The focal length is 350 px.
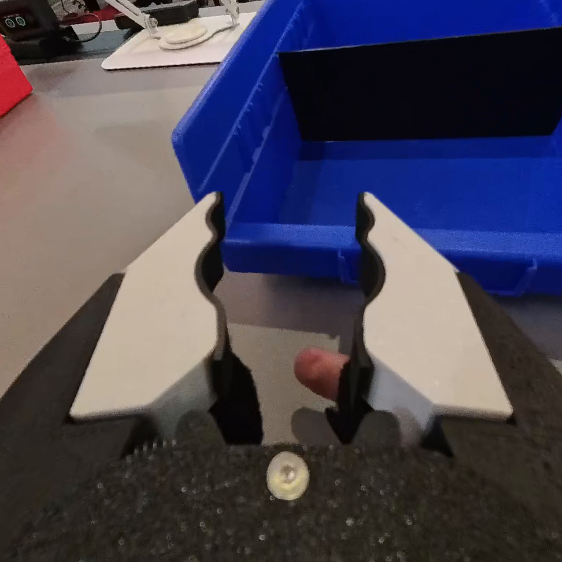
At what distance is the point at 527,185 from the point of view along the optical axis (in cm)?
21.5

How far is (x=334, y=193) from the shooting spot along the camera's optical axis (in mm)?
245

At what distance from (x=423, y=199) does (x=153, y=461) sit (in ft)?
0.720

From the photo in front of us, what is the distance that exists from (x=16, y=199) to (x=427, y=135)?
360 mm

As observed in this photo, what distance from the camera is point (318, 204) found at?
0.796ft

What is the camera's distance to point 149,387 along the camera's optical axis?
0.070 meters

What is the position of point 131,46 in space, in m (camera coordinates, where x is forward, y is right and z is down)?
(0.501, -0.227, -0.363)

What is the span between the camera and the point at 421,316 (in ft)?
0.261

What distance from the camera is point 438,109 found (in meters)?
0.234

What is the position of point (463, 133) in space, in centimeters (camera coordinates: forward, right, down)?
(24.6, 13.7, -11.3)

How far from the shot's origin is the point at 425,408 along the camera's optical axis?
6.5cm

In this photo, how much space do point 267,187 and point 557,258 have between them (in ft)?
0.505

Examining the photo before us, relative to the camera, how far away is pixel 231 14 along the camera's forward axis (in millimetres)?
451

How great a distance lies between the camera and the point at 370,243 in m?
0.101

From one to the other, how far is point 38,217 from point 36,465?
0.995 feet

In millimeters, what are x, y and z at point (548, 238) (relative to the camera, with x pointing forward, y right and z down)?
(134, 105, -18)
